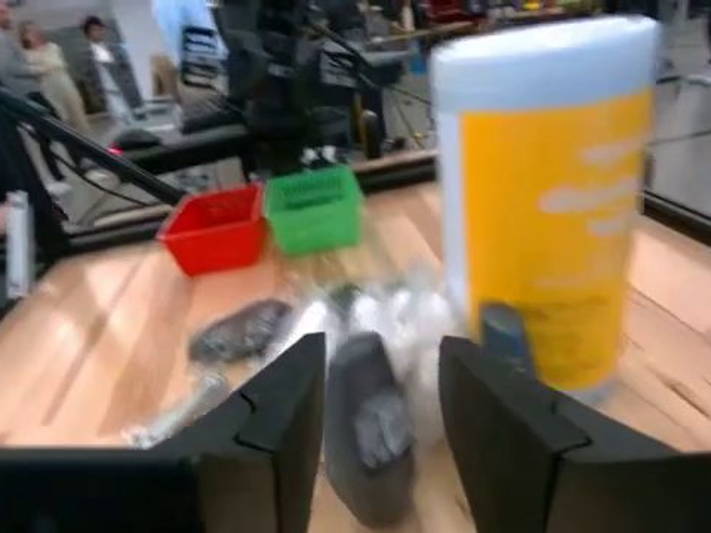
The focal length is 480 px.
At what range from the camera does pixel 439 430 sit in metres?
0.28

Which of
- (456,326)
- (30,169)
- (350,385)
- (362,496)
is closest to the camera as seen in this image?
(350,385)

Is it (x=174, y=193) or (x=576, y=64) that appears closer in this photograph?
(x=576, y=64)

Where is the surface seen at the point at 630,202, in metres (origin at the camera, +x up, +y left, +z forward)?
(0.033, -0.139, 0.247)

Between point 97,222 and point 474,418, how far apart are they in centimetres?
78.4

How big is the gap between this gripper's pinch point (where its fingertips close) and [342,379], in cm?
10.2

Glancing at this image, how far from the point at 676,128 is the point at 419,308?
420.0 centimetres

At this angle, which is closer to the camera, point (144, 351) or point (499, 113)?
point (499, 113)

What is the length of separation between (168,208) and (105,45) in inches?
82.02

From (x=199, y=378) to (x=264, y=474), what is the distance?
1.171ft

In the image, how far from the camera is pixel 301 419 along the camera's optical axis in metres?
0.07

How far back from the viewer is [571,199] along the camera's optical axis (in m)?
0.23

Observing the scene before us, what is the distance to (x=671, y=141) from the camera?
11.320ft

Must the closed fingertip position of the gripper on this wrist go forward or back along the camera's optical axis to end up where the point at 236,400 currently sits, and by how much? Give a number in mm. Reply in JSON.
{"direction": "back", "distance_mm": 39}

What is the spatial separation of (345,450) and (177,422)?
17.7 cm

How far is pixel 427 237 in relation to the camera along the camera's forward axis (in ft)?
1.81

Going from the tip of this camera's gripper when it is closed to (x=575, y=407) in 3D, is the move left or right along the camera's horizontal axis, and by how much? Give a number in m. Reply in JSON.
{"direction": "right", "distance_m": 0.025}

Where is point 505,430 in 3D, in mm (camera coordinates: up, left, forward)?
(-25, -23, 73)

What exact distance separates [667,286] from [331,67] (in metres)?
0.38

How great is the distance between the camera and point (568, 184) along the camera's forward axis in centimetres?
23.1

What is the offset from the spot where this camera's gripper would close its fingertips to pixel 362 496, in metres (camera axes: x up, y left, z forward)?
(-0.091, 0.003, 0.119)

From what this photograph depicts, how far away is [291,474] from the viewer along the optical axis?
0.07m

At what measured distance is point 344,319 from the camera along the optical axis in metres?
0.32

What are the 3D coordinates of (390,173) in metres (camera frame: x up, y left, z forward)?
(0.141, -0.052, 0.735)

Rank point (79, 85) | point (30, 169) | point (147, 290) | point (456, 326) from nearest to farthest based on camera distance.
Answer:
point (456, 326) → point (147, 290) → point (30, 169) → point (79, 85)

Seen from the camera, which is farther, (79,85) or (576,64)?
(79,85)

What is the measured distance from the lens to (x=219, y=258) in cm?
55.3
